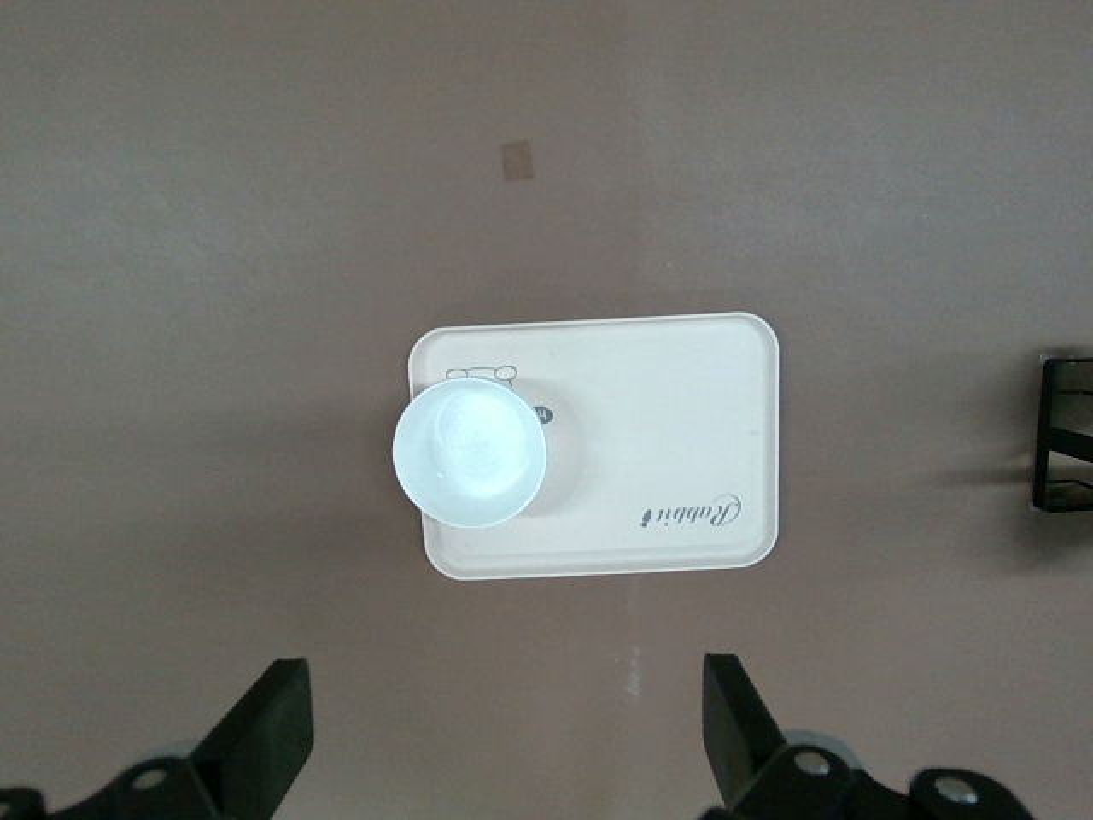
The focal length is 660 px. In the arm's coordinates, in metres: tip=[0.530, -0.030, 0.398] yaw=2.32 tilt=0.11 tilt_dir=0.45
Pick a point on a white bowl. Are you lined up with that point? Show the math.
White bowl: pixel (468, 453)
Going straight down, the gripper lands at: (555, 399)
Gap right in the image ~ -0.072 m
Gap up in the image ~ -0.042 m
Image right, in the arm's axes = (cos(yaw), sin(yaw)) = (cos(2.32), sin(2.32)) = (-0.681, 0.732)
Image up, in the arm's axes = (-sin(yaw), cos(yaw)) = (-0.732, -0.681)
Move = gap right * image right + gap up * image up = -0.072 * (-0.681, 0.732) + (-0.042) * (-0.732, -0.681) = (0.080, -0.024) m
New position = tip + move = (0.530, -0.030) + (0.080, -0.024) = (0.610, -0.054) m
Distance to move = sqrt(0.080**2 + (-0.024)**2) = 0.084 m
Lined up (within 0.02 m)? 0.084 >= 0.02, so no
